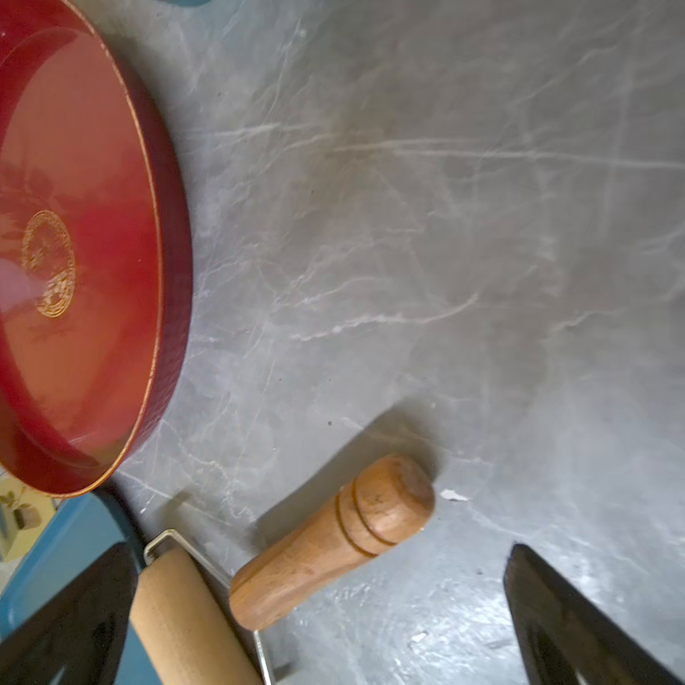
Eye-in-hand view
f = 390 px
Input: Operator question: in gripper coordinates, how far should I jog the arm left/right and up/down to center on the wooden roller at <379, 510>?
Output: right 0.024 metres, down 0.029 metres
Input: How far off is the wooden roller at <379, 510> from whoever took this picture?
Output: 0.145 metres
